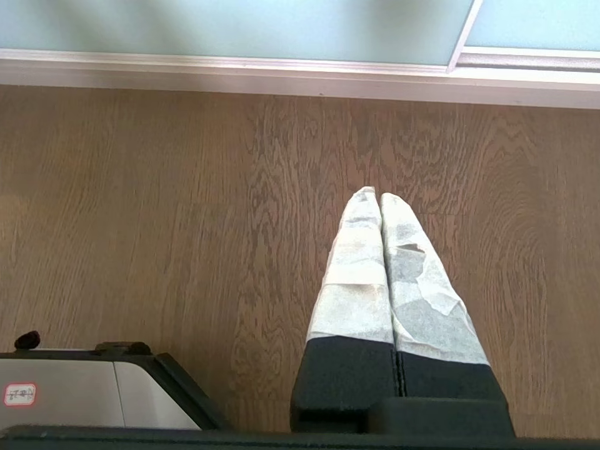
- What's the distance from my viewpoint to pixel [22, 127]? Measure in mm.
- Estimated at 814 millimetres.
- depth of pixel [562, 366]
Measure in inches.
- 24.7 inches.
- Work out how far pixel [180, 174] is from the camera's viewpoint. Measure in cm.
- 76.3 centimetres.
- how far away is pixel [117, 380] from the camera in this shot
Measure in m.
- About 0.432 metres from the camera.
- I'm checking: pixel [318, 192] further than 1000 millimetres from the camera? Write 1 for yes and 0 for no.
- 0
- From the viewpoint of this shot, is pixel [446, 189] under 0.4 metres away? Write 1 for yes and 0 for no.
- 0
